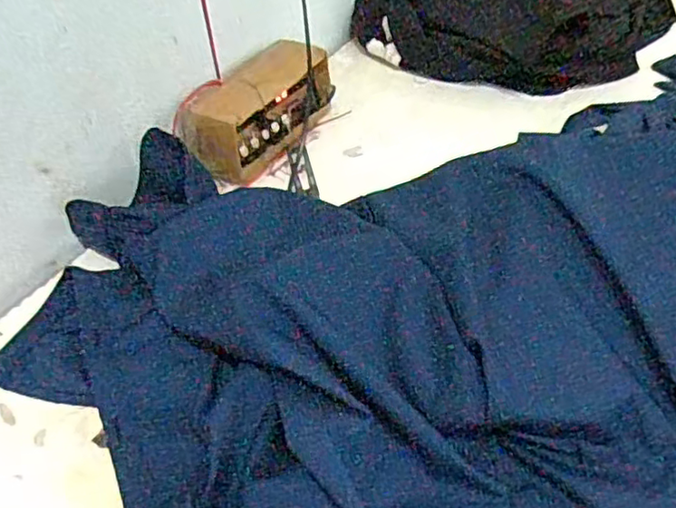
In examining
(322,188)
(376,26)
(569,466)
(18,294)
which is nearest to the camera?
(569,466)

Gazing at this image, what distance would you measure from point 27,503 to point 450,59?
26.18 inches

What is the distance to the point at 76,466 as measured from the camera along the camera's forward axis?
440 millimetres

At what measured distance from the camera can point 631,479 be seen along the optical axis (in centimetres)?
38.8

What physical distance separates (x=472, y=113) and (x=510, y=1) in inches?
7.99

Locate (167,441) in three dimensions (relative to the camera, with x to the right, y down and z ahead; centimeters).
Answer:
(-11.6, 12.8, 42.8)

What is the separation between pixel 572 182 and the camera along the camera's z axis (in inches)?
20.22

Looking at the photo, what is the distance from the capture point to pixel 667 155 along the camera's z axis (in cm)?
55.2

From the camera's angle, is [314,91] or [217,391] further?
[314,91]

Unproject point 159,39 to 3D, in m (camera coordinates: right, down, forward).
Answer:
(-0.172, -0.207, 0.607)

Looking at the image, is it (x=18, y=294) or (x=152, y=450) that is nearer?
(x=152, y=450)

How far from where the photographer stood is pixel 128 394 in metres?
0.46

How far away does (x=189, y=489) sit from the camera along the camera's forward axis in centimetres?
40.0

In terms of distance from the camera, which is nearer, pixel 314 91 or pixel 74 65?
pixel 74 65

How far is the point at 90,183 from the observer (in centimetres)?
58.7

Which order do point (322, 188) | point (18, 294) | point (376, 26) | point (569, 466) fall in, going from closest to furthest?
point (569, 466)
point (18, 294)
point (322, 188)
point (376, 26)

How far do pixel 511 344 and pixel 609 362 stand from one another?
6.4cm

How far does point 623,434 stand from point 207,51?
535mm

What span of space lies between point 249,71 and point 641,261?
439 millimetres

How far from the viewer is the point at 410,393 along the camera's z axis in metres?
0.43

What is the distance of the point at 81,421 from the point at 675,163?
527 millimetres

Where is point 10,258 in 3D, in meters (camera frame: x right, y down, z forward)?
(-0.287, 0.004, 0.551)

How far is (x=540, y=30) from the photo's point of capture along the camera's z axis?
0.78 meters
